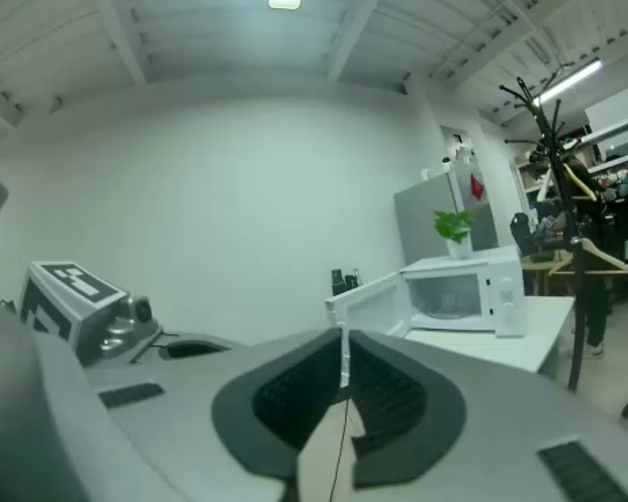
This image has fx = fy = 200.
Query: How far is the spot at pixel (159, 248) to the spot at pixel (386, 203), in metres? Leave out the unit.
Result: 1.64
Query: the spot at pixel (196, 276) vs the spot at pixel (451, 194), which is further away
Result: spot at pixel (196, 276)
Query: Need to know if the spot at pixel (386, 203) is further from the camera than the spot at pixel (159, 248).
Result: yes
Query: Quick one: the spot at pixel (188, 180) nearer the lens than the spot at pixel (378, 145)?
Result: yes
